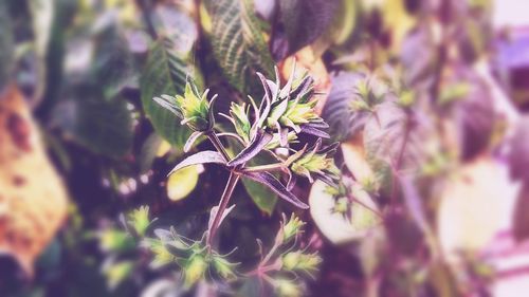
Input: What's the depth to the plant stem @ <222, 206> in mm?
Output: 309
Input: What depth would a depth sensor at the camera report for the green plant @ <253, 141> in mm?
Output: 285
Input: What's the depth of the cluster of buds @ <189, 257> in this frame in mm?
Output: 302
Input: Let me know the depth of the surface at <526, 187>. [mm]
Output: 451
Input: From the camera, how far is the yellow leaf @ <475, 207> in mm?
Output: 470
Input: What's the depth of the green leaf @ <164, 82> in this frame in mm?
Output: 343
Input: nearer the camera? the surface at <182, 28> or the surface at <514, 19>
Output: surface at <182, 28>
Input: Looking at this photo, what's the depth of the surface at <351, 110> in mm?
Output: 343
